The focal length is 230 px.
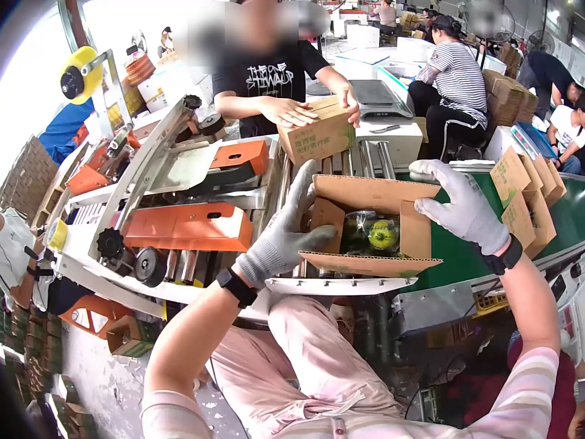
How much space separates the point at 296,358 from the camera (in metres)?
0.433

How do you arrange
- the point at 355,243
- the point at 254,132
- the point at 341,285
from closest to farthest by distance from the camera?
the point at 355,243 < the point at 341,285 < the point at 254,132

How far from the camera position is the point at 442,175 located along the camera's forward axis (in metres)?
0.246

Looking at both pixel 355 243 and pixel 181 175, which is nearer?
pixel 355 243

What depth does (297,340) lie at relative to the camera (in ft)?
1.438

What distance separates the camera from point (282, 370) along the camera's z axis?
554 millimetres

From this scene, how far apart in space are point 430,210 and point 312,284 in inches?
10.19

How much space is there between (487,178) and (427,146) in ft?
1.581

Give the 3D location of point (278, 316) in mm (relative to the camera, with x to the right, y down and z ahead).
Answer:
(-36, 218, 478)

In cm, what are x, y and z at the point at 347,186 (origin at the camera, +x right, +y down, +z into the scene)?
(7.6, -4.6, 30.4)

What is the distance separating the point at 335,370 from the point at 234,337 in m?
0.298

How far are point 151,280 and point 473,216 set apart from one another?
53.9 centimetres

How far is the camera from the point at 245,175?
0.602 meters

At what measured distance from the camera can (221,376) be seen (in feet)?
1.493

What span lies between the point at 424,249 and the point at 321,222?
0.514 ft

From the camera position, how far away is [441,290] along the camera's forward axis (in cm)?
47.1

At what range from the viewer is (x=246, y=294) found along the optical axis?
0.291 m

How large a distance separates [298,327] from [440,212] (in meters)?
0.366

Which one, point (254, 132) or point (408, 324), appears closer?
point (408, 324)

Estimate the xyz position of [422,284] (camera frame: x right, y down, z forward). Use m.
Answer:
(0.338, 0.169, 0.499)

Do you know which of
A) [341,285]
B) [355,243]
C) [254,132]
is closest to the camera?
[355,243]

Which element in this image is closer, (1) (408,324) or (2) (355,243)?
(2) (355,243)

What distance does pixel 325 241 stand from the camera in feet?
1.022
